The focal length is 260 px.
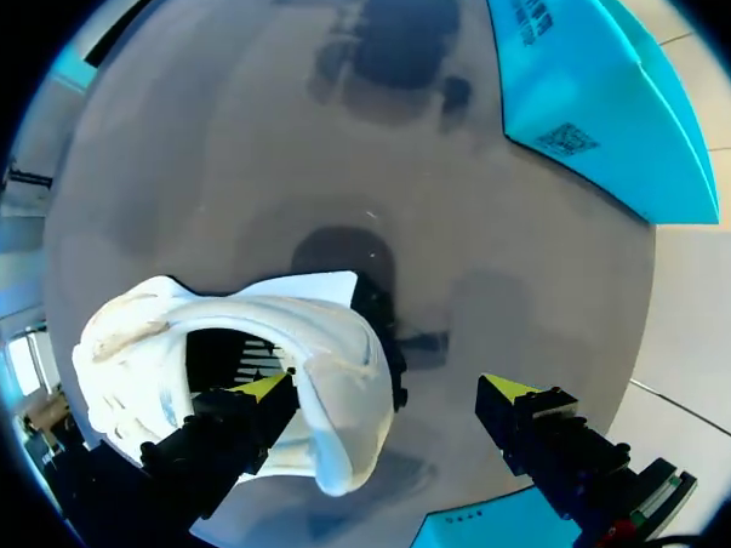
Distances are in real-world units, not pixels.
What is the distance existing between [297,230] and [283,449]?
0.13 m

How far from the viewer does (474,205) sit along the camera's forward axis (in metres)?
0.17

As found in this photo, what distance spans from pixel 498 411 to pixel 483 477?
23.0cm

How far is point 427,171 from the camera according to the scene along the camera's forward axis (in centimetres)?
16.9

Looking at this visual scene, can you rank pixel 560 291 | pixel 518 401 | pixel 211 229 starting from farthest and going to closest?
1. pixel 560 291
2. pixel 211 229
3. pixel 518 401

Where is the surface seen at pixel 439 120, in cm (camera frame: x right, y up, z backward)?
(5.4, 11.9, -16.6)

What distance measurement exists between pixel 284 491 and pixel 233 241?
0.25 meters

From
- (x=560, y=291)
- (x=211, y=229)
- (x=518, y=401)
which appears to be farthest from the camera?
(x=560, y=291)

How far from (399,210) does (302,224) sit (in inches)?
2.60

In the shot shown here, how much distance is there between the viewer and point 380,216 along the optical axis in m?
0.17

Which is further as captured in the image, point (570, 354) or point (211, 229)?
point (570, 354)

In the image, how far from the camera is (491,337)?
0.596ft

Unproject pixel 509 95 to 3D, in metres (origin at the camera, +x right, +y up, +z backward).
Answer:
(0.119, 0.157, -0.153)

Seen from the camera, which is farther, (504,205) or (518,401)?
(504,205)

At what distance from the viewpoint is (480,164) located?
17.0 cm

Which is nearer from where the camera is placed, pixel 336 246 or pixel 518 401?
pixel 518 401

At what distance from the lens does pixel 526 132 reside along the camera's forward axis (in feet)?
0.49

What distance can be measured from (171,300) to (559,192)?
340mm

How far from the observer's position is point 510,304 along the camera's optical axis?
0.592 ft

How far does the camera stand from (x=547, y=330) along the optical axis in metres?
0.18

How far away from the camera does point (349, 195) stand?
0.547 feet

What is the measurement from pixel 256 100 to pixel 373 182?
12.2 centimetres

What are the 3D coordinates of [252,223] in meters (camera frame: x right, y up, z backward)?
(-0.079, 0.035, -0.164)
